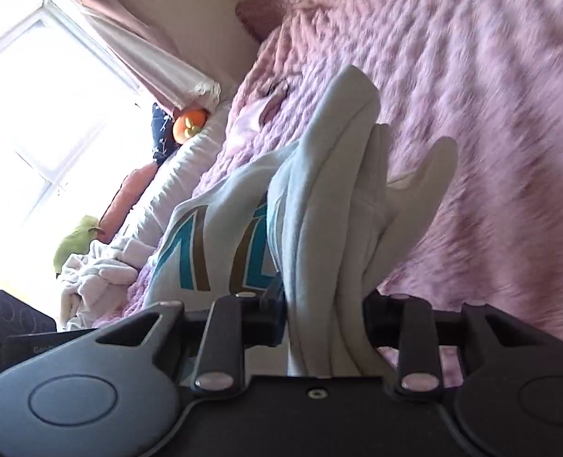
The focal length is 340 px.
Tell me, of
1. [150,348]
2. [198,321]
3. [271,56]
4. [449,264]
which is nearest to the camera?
[150,348]

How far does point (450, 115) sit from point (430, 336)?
34.1 centimetres

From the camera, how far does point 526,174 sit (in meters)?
0.215

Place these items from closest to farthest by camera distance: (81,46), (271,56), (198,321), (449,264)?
(198,321) → (449,264) → (271,56) → (81,46)

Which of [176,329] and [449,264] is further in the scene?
[449,264]

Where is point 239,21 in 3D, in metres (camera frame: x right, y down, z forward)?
(-0.299, -1.321, 1.926)

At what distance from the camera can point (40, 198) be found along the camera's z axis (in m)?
1.685

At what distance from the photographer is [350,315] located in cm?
9.2

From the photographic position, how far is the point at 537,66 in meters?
0.252

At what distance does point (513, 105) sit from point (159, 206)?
50.89 inches

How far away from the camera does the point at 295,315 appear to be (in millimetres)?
97

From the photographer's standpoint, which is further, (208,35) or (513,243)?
(208,35)

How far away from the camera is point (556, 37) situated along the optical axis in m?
0.244

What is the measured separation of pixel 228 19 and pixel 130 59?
28.05 inches

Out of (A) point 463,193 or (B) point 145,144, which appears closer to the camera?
(A) point 463,193

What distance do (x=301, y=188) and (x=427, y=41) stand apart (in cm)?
62.5

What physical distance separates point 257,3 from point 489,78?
78.05 inches

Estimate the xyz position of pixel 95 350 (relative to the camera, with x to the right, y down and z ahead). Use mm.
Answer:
(-41, 27, 64)

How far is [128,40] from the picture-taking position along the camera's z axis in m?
1.453

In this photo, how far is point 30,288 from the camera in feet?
4.962

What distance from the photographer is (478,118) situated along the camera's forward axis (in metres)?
0.292

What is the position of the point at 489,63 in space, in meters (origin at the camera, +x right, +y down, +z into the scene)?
(0.248, -0.196, 0.325)

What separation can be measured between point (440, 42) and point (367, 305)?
23.08 inches
